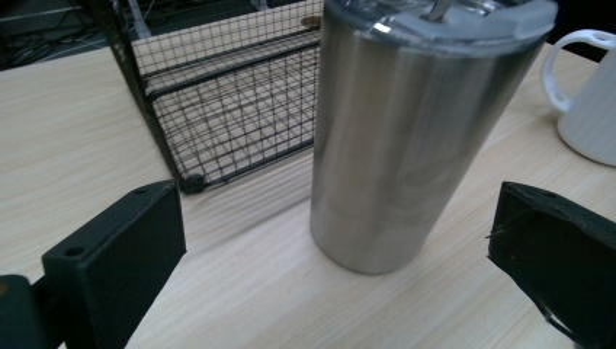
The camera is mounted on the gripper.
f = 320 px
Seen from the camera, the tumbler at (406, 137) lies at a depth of 13 cm.
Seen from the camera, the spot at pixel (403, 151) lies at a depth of 14 cm.
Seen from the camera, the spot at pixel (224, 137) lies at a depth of 31 cm.
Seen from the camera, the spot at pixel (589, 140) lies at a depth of 29 cm.
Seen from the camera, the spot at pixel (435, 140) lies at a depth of 13 cm.
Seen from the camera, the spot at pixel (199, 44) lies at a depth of 44 cm.
